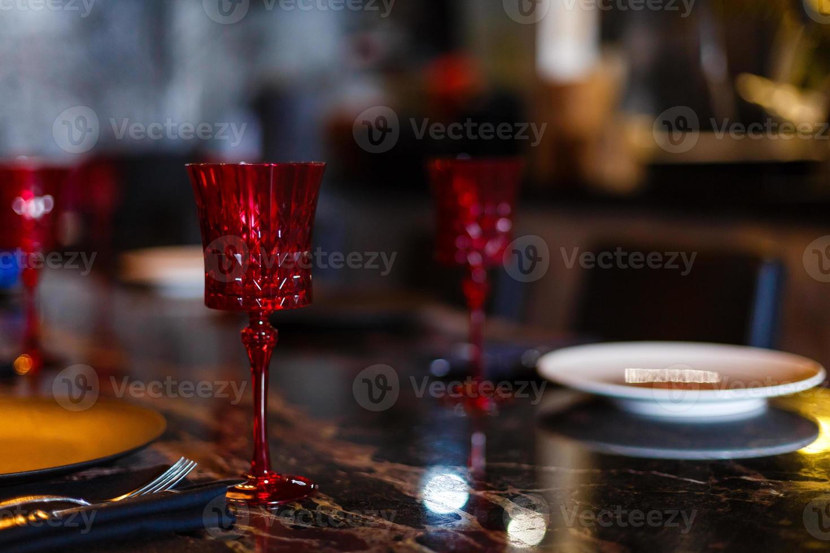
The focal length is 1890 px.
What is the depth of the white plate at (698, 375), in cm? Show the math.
Edge pixels: (535, 366), (826, 377)
Real size ≈ 21.9 cm
Apparent size = √((826 − 535)² + (377 − 366)²) = 291 px
Depth = focal length × real size / apparent size = 1890 × 21.9 / 291 = 142.2 cm
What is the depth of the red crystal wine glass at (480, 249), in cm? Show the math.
Edge pixels: (475, 158), (475, 408)
Real size ≈ 19.1 cm
Apparent size = 408 − 158 = 250 px
Depth = focal length × real size / apparent size = 1890 × 19.1 / 250 = 144.4 cm
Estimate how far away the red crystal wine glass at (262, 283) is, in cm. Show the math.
Edge pixels: (256, 164), (262, 504)
Real size ≈ 20.7 cm
Apparent size = √((262 − 256)² + (504 − 164)²) = 340 px
Depth = focal length × real size / apparent size = 1890 × 20.7 / 340 = 115.1 cm
